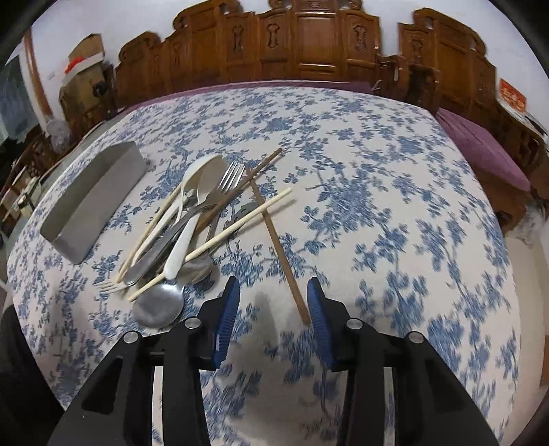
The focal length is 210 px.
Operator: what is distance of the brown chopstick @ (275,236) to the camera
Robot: about 19.5 cm
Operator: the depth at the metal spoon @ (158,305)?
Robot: about 15.7 cm
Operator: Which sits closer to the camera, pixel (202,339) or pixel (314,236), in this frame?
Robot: pixel (202,339)
